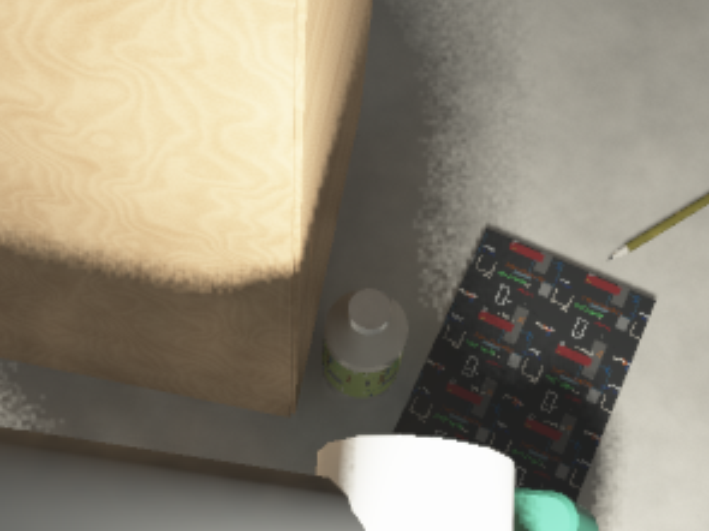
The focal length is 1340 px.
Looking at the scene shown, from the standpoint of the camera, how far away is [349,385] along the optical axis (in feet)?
3.310

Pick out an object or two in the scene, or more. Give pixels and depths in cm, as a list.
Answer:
- bottle [364,344]: 94.7 cm
- book [529,364]: 105.5 cm

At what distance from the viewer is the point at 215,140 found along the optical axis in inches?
23.86

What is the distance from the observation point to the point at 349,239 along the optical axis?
109.7cm

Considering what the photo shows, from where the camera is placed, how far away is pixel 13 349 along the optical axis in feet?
3.330

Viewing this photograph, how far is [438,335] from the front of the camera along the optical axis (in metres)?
1.059

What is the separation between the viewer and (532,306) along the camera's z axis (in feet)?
3.517

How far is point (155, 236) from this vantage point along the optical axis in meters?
0.734
